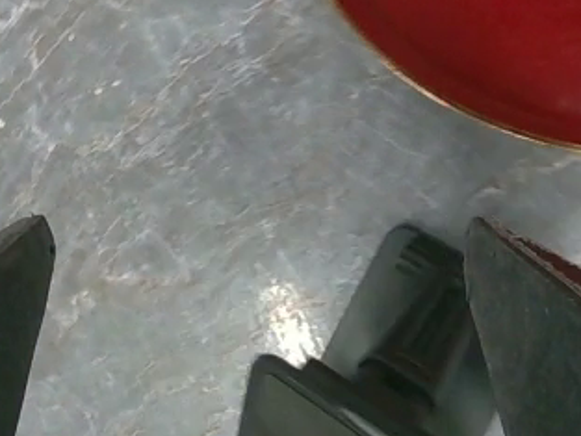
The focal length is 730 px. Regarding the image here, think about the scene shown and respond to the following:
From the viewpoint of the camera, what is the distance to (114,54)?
1.151ft

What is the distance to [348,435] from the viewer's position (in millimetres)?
188

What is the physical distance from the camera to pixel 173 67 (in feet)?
1.118

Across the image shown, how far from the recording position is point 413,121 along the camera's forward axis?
30.7cm

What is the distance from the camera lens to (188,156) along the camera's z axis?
1.117 ft

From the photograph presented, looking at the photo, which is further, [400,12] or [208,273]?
[208,273]

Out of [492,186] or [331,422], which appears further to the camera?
[492,186]

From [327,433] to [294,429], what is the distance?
13mm

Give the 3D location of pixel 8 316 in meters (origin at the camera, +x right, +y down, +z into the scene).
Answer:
(-0.048, 0.017, 0.126)

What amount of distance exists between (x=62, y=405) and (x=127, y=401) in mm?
37

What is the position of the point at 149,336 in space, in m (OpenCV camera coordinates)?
(-0.067, 0.056, 0.351)

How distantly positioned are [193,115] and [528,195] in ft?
0.500

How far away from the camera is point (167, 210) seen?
345mm

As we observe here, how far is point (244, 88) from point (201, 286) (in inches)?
3.70

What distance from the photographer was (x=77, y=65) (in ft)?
1.174

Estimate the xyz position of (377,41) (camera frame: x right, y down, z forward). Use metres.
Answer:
(0.035, -0.071, 0.288)

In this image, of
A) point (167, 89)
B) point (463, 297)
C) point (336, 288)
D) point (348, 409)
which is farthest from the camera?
point (167, 89)

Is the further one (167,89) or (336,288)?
(167,89)

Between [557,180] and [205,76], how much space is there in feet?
0.529

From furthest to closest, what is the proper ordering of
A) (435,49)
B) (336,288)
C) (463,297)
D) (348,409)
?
(336,288), (435,49), (463,297), (348,409)

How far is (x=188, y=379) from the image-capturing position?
346 millimetres

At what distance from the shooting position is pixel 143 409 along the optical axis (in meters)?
0.354

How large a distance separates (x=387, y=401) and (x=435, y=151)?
134mm
